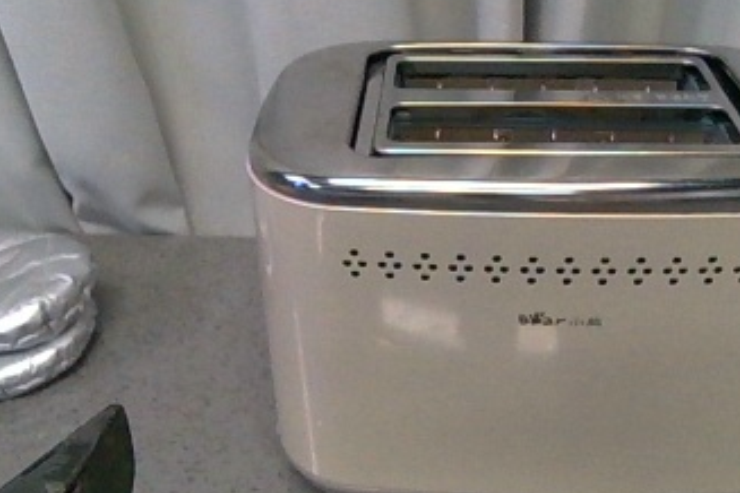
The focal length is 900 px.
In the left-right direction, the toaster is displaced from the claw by 4.4 cm to the right.
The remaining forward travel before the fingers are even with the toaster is 20.3 cm.
